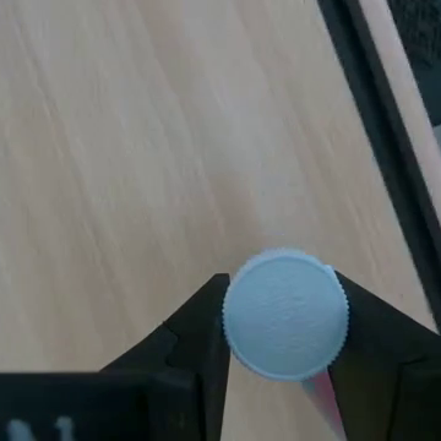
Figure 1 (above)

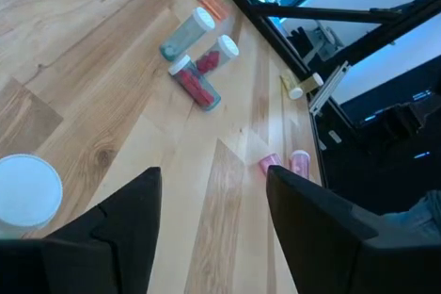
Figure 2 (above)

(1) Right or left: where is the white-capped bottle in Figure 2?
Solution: Left.
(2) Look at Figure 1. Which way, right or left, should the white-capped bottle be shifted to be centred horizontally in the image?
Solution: Left.
